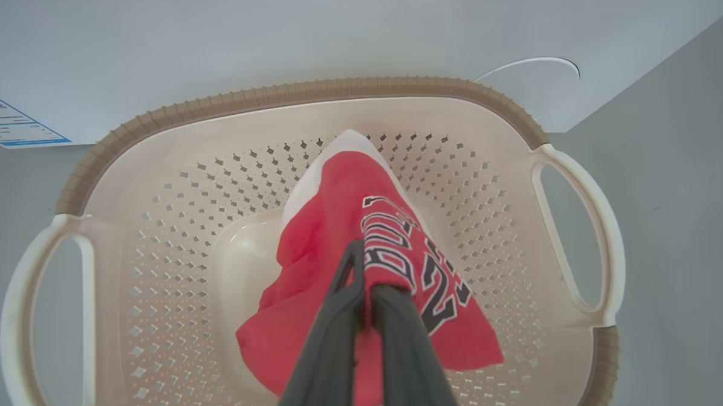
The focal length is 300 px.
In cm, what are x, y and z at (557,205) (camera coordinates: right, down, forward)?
(25.7, 0.4, 37.9)

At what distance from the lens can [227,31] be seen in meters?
0.20

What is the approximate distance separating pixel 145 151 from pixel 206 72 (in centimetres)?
7.4

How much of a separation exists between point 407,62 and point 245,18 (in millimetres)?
119

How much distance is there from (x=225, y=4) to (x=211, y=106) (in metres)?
0.06

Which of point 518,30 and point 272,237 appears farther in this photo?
point 272,237

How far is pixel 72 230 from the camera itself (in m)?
0.18

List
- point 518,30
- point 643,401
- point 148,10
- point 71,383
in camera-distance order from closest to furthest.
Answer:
point 148,10
point 518,30
point 71,383
point 643,401

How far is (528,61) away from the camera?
24.7 centimetres

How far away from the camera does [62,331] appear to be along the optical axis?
268 millimetres

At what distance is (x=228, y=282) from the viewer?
11.09 inches

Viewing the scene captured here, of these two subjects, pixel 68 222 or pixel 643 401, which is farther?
pixel 643 401

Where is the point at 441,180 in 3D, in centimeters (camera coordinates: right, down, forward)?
(6.9, -1.8, 25.3)

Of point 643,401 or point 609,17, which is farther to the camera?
point 643,401

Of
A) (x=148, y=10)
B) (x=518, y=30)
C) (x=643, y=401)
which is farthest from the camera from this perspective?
(x=643, y=401)

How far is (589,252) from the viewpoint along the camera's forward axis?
363 millimetres

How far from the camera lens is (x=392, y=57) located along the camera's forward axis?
23.3cm

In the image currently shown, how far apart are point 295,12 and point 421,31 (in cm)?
8.5

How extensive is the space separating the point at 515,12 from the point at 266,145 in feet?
0.67

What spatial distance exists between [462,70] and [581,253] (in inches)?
11.09

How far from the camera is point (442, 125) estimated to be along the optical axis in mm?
220

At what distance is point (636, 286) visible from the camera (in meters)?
0.35

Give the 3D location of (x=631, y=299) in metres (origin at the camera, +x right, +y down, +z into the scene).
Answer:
(0.341, 0.122, 0.348)
